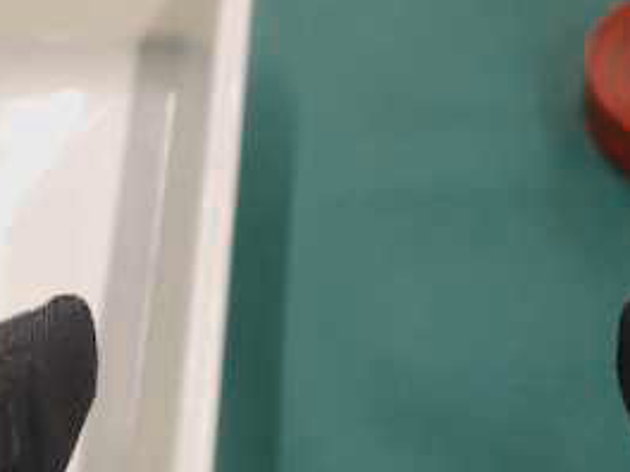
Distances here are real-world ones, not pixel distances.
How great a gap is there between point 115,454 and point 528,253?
0.137 metres

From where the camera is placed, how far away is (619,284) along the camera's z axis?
0.450 m

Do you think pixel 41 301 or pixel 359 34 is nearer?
pixel 41 301

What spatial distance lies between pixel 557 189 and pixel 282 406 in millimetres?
115

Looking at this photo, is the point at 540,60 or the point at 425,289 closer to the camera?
the point at 425,289

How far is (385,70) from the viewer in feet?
1.679

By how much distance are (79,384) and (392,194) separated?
1.037 feet

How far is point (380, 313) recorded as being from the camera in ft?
1.466

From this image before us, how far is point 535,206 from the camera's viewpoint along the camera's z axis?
0.471 meters

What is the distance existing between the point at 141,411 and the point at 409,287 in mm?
88

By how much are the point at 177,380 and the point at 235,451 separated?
3.5 cm

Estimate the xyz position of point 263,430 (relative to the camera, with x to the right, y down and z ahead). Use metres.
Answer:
(-0.014, 0.054, 0.422)

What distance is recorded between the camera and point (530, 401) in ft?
1.393

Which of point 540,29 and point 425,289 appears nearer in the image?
point 425,289

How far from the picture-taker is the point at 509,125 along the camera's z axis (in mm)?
494

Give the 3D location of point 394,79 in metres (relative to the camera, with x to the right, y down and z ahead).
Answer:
(0.027, -0.052, 0.509)

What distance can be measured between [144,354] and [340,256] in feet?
0.220

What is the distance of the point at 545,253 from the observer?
18.05 inches

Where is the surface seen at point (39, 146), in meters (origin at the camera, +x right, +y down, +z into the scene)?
(-0.088, -0.029, 0.494)

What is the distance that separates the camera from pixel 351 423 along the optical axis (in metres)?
0.422

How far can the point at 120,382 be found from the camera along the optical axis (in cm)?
43.1
